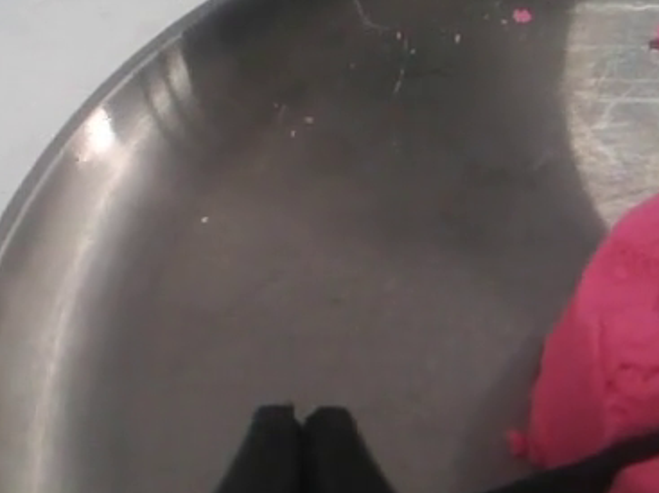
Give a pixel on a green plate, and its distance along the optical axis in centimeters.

Not in the image

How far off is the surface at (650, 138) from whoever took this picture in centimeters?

19.4

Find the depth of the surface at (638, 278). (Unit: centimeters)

13.6

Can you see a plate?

Yes

